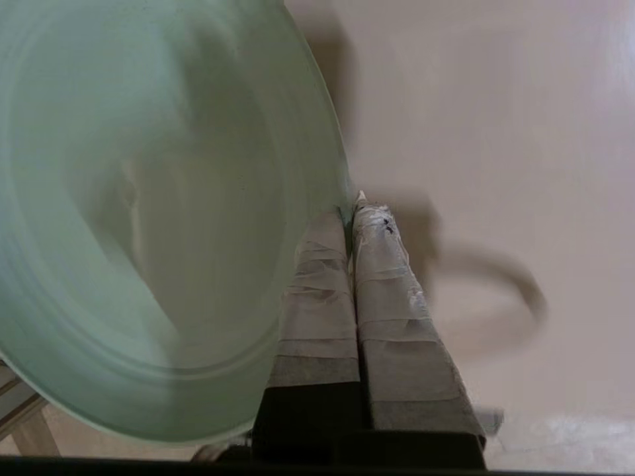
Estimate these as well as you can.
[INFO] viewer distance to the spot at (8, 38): 16.6 cm.
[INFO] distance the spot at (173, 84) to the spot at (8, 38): 6.6 cm.
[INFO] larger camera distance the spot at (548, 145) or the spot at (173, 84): The spot at (173, 84).
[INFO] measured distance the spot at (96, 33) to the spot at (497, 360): 20.5 cm.
